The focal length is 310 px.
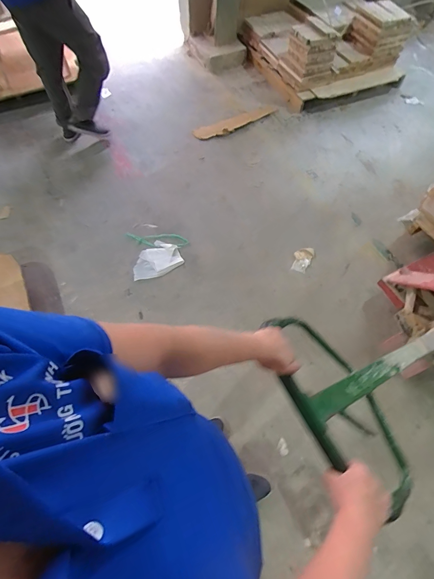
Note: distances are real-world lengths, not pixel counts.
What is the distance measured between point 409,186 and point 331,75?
1.06 meters

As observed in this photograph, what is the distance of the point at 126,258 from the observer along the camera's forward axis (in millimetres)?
1625

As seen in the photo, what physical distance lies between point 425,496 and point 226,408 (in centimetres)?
80.3

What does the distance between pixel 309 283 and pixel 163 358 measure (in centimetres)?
134.3

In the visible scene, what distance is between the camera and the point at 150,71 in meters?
2.18

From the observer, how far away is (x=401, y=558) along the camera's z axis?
1096mm

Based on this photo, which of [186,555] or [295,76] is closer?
[186,555]

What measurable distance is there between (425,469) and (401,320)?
579 mm

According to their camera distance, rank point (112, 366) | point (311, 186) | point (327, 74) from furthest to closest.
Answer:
1. point (327, 74)
2. point (311, 186)
3. point (112, 366)

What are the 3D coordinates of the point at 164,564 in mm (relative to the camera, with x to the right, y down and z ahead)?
(-34, 177, 202)

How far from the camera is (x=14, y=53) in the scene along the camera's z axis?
1.58m

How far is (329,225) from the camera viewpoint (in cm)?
181.7

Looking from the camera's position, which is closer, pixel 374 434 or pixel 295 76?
pixel 374 434

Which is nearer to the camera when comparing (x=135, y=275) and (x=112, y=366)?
(x=112, y=366)

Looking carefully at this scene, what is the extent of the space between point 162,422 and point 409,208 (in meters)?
2.15

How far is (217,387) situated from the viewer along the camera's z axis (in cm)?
137.4

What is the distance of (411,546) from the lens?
1112mm

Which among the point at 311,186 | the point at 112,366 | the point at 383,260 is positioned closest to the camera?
the point at 112,366

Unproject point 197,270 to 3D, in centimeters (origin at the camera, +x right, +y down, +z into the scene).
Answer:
(-10.1, -10.1, 164.1)

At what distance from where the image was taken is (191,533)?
231 mm

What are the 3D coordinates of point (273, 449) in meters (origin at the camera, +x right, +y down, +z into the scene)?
(0.230, 0.643, 1.262)

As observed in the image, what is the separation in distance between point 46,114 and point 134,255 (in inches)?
40.79

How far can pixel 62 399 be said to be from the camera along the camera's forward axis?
0.22 m
